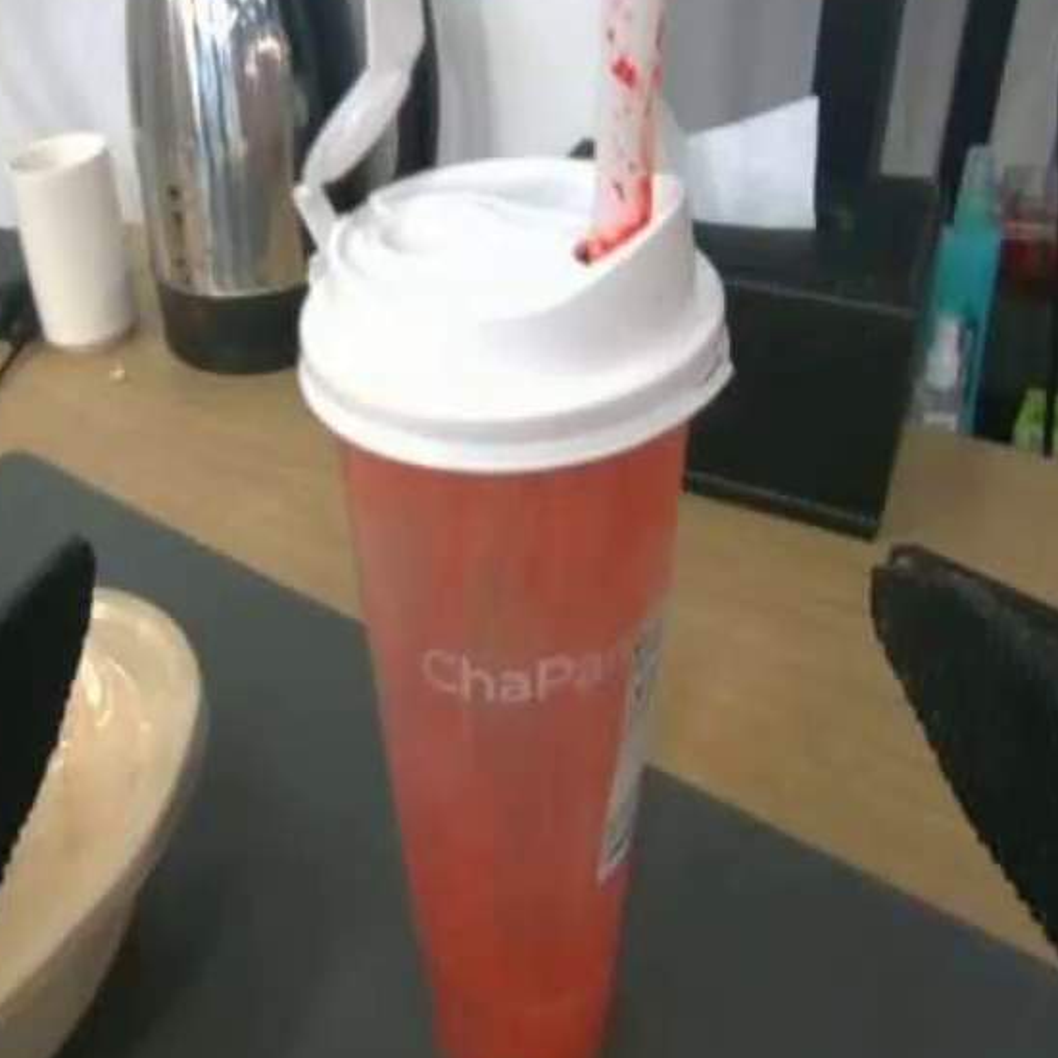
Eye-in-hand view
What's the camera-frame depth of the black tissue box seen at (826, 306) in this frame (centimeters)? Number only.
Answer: 42.1
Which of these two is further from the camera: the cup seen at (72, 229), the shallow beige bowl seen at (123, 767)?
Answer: cup
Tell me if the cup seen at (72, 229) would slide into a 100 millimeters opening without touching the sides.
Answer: Yes
